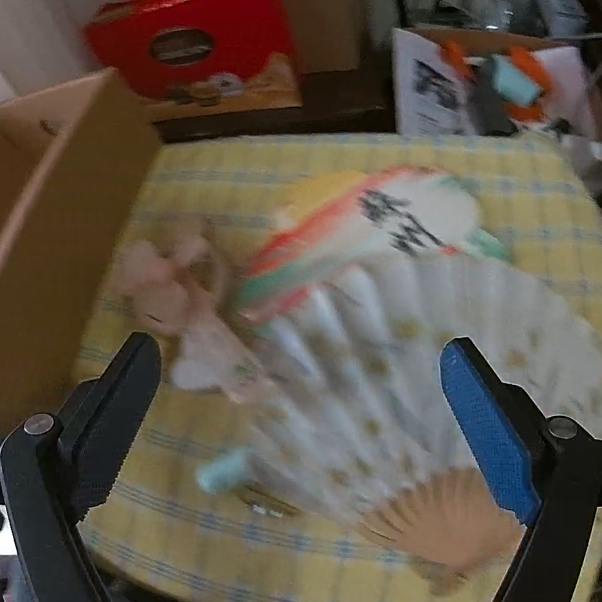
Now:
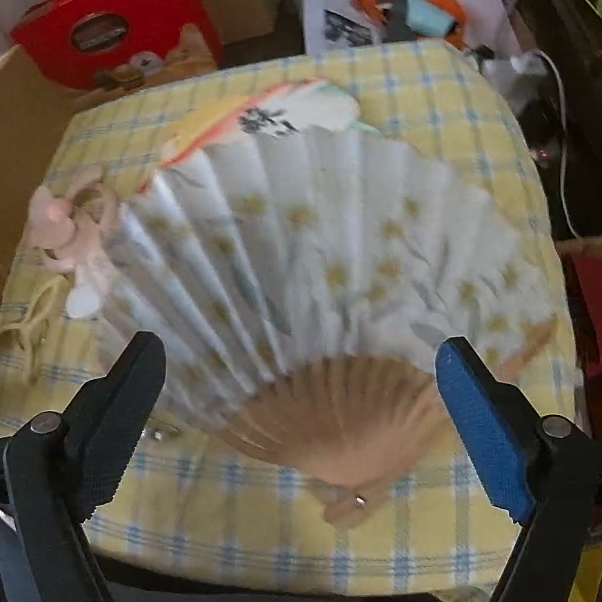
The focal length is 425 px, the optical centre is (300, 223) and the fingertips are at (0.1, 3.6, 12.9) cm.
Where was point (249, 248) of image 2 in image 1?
[405, 375]
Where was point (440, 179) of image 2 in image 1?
[557, 312]
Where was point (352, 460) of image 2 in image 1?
[457, 545]
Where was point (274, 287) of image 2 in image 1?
[423, 410]
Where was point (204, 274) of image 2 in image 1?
[362, 396]
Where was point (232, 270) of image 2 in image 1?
[388, 394]
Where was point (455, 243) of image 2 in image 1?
[561, 372]
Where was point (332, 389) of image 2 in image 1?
[455, 493]
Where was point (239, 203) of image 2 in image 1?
[396, 328]
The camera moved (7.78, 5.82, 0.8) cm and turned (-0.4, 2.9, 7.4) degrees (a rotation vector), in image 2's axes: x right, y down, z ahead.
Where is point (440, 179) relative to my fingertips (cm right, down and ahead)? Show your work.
Same point in image 1: (557, 312)
Lens distortion: too large to triangulate
Depth ≈ 22.8 cm
Right of the camera ≈ 7.8 cm
Down from the camera ≈ -2.5 cm
From the fingertips = (right, down, depth) − fingertips = (7.8, -2.5, 22.8) − (0.1, 3.6, 12.9) = (7.7, -6.1, 9.9) cm
If I closed now, would that point be between the fingertips? no
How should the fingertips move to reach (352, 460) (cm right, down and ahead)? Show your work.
Same point in image 1: (457, 545)
Lens distortion: too large to triangulate
Depth ≈ 17.4 cm
Right of the camera ≈ 2.4 cm
Down from the camera ≈ 11.0 cm
From the fingertips = (right, down, depth) − fingertips = (2.4, 11.0, 17.4) − (0.1, 3.6, 12.9) = (2.3, 7.4, 4.5) cm
If I closed now, would that point be between the fingertips? no
